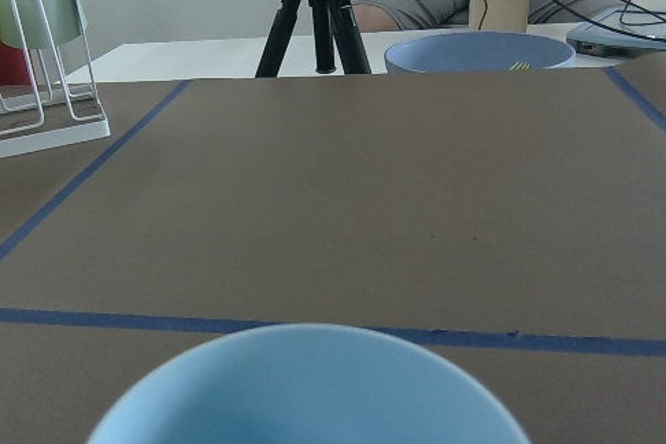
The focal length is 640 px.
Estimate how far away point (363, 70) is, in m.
0.658
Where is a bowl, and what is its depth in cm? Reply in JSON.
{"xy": [478, 48], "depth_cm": 76.9}
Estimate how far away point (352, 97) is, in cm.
56.1
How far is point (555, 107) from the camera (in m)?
0.496
